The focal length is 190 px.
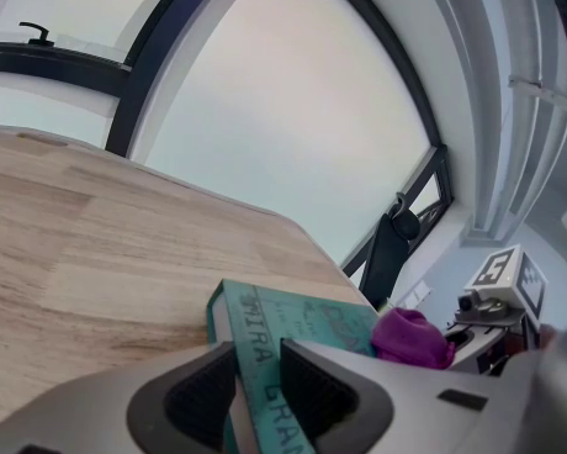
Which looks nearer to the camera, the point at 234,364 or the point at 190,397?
the point at 190,397

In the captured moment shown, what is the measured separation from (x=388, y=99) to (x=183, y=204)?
1.160m

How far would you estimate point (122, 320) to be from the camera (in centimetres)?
8.3

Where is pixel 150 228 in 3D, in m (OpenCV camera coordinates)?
(-0.147, -0.001, 0.176)

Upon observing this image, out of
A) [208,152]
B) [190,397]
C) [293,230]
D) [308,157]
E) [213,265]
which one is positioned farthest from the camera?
[308,157]

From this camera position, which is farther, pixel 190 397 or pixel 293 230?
pixel 293 230

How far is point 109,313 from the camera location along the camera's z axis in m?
0.079

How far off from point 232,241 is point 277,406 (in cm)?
22.1

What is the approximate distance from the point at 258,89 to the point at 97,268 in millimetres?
787

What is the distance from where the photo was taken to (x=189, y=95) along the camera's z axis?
21.78 inches

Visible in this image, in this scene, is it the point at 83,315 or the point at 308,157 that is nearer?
the point at 83,315

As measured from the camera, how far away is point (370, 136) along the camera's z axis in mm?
970

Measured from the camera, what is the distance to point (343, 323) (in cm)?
18.3

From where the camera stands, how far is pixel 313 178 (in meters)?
0.979

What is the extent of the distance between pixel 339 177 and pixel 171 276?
3.419ft

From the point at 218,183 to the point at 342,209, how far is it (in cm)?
77.0

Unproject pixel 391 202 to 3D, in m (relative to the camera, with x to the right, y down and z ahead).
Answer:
(0.809, -0.192, 1.348)

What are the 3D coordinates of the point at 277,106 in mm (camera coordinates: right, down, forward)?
(-9, -494, 713)

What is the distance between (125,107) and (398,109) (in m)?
1.279

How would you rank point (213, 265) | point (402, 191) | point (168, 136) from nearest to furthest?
point (213, 265), point (168, 136), point (402, 191)

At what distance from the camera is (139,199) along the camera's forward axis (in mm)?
209

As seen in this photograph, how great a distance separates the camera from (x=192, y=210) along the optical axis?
0.271m

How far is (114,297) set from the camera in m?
0.090
